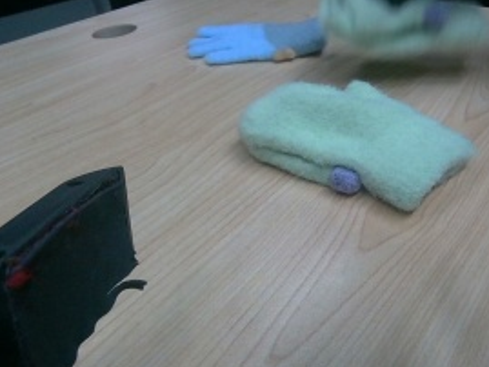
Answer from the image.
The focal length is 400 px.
### Sweeping a vertical line from the image's left edge toward its right, would it reach the blue glove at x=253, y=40 before the pale green fuzzy sock at x=391, y=29?
1: no 2: yes
2: yes

### Which would be the incorrect pick if the instruction was 'take the one on the left in this view', the blue glove or the light green mitten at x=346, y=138?
1: the light green mitten 2: the blue glove
1: the light green mitten

### A laser rangefinder at the camera fires one pulse that strikes both the blue glove and the light green mitten. Does the reflection off the blue glove come back later?
1: no 2: yes
2: yes

### Could the gripper sweep through the whole left half of the photo and hit the light green mitten?
1: yes 2: no
2: no

### If the camera focused exactly on the light green mitten, would the blue glove be blurred because it lies behind the focus or in front of the focus?
1: in front of the focus 2: behind the focus
2: behind the focus

